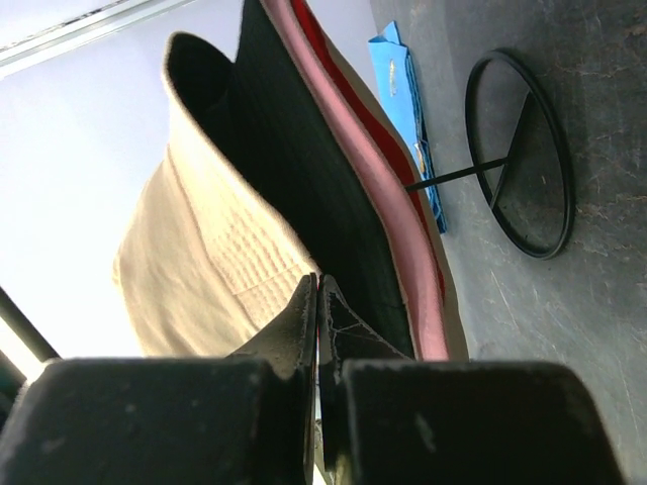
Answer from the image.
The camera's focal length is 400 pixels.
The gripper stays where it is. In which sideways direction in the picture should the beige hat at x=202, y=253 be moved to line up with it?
Right.
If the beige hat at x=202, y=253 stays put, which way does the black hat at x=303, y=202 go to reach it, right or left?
Left.
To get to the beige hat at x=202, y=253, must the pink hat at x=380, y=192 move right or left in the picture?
Left.
